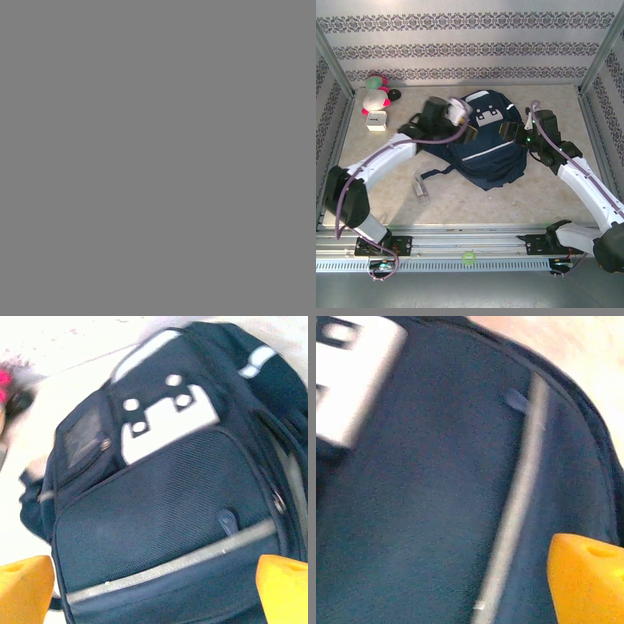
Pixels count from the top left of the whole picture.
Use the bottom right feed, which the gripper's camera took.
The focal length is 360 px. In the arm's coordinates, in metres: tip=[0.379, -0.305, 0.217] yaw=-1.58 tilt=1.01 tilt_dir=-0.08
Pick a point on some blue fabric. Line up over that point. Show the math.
Blue fabric: pixel (413, 499)
Going straight down, the gripper lands at: (404, 596)
Offset right in the image ≈ 0.004 m
Offset up in the image ≈ 0.053 m
Image right, in the arm's axes = (cos(yaw), sin(yaw)) = (cos(-1.58), sin(-1.58)) = (-0.009, -1.000)
Image up, in the arm's axes = (-sin(yaw), cos(yaw)) = (1.000, -0.009)
Move = offset right × image right + offset up × image up = 0.004 × (-0.009, -1.000) + 0.053 × (1.000, -0.009) = (0.053, -0.004) m
New position = tip + move = (0.379, -0.305) + (0.053, -0.004) = (0.432, -0.309) m
Length of the move = √(0.053² + (-0.004)²) = 0.053 m
Lined up before the move (within 0.02 m)? 0.053 ≥ 0.02, so no
